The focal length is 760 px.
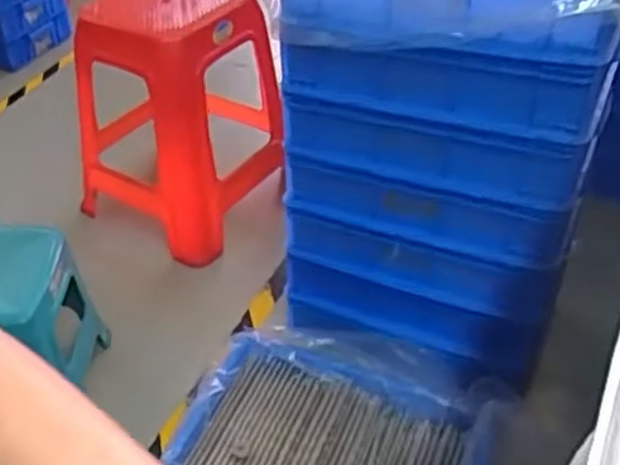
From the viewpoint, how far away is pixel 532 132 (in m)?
0.95

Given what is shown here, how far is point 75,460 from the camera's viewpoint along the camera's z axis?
28.6cm

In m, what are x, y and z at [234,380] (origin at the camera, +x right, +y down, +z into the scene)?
(-0.123, 0.238, 1.221)

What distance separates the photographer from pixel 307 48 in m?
1.03

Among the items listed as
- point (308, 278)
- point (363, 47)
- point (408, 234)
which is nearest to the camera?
point (363, 47)

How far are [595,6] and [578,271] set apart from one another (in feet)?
1.83

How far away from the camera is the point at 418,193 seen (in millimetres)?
1099

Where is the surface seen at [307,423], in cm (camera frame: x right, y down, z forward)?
(-0.8, 29.4, 119.5)

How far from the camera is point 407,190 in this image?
43.57 inches

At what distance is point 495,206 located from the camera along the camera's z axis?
3.437 feet

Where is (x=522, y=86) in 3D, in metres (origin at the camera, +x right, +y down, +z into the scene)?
(0.236, -0.167, 0.926)

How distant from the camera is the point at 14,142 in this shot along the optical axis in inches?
79.71

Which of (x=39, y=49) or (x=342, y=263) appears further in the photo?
(x=39, y=49)

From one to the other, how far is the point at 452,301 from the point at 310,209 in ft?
0.81

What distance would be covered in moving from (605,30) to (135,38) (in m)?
0.83

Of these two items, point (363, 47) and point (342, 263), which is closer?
point (363, 47)

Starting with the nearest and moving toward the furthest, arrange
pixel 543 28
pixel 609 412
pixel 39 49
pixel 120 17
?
pixel 609 412
pixel 543 28
pixel 120 17
pixel 39 49

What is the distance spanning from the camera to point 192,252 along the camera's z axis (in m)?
1.53

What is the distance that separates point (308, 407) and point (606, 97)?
60.2cm

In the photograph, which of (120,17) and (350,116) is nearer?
(350,116)

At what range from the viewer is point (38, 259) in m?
1.28

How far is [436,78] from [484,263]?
0.919 feet

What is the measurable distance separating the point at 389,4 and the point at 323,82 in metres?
0.14
